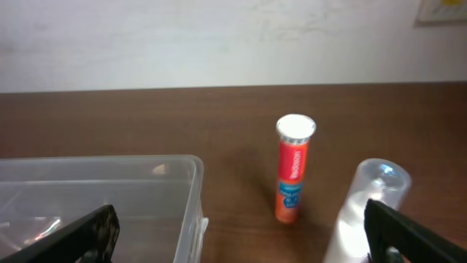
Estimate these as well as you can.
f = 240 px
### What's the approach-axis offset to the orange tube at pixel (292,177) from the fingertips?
~12.7 cm

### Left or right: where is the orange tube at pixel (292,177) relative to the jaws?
right

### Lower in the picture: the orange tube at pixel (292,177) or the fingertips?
the fingertips

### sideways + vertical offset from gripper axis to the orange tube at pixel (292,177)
6.2 cm to the right and 7.2 cm down

